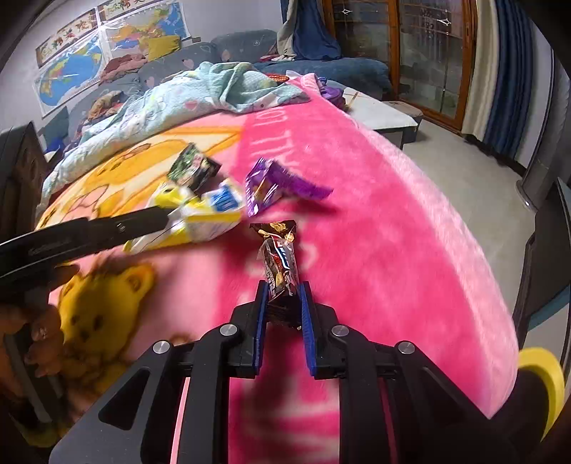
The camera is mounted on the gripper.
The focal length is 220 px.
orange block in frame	No.
the green packet distance from viewpoint (metres)	0.206
depth excess of the point at (285, 164) over the point at (410, 343) (metres)	0.148
